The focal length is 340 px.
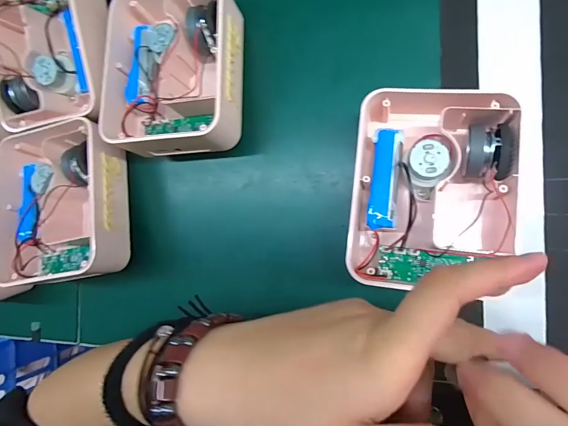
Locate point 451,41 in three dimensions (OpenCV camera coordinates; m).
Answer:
(0.126, -0.128, 0.244)

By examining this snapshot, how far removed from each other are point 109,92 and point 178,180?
8.6 centimetres

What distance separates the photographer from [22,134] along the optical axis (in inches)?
12.57

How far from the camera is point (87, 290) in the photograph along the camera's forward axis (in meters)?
0.34

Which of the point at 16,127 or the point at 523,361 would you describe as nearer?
the point at 523,361

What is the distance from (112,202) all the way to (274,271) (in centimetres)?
14.6

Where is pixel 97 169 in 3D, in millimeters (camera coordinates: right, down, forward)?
(-147, -35, 286)

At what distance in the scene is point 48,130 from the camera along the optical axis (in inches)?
13.13

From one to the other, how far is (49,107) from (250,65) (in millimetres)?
171

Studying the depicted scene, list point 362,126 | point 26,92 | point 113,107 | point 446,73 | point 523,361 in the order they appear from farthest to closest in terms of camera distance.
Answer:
point 26,92 > point 113,107 > point 446,73 > point 362,126 > point 523,361

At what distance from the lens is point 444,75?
9.72 inches

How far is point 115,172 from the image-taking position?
0.30 meters

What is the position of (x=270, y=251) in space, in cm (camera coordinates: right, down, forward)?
(-1.1, 3.4, 30.7)

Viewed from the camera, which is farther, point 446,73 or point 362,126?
point 446,73

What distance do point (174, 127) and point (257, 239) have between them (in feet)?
0.38

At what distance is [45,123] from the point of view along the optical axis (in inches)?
12.90

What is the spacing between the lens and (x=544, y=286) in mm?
228

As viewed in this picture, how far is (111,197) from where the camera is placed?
0.29 metres

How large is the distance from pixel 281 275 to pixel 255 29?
213mm

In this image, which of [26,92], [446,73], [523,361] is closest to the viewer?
[523,361]

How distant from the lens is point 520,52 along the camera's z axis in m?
0.23

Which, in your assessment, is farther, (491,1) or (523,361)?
(491,1)

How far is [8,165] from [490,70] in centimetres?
39.7
